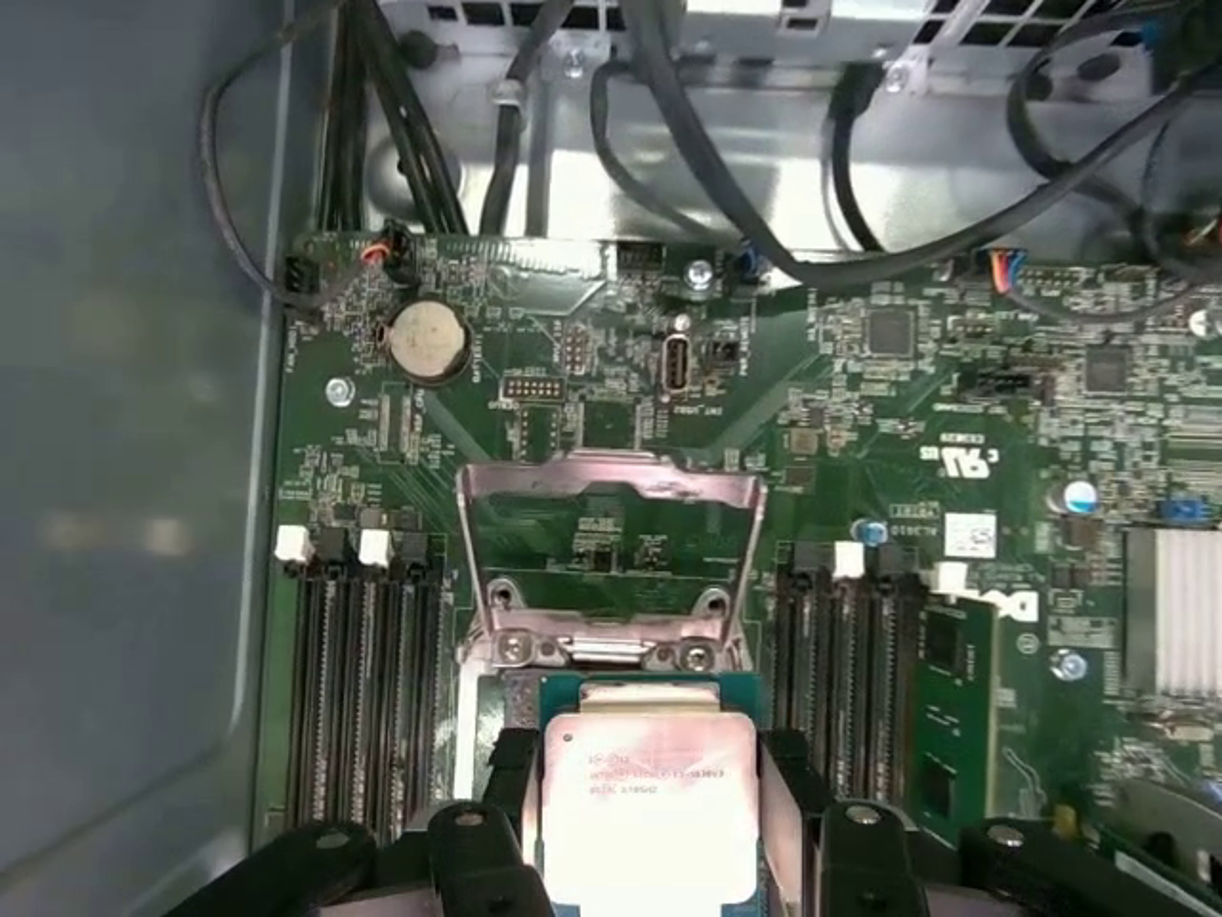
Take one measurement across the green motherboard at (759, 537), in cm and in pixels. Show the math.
Actual size ~ 21.6 cm
Opposite edges: (285, 537), (1131, 537)
Size in pixels = 1131 - 285 = 846 px
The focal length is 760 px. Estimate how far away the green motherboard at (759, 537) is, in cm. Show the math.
Distance = focal length * actual size / size in pixels = 760 * 21.6 / 846 = 19.4 cm
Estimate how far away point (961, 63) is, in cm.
21.8
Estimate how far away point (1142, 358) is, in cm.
20.0
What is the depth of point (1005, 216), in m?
0.191
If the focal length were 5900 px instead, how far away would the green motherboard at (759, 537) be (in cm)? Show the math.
Distance = focal length * actual size / size in pixels = 5900 * 21.6 / 846 = 150.6 cm
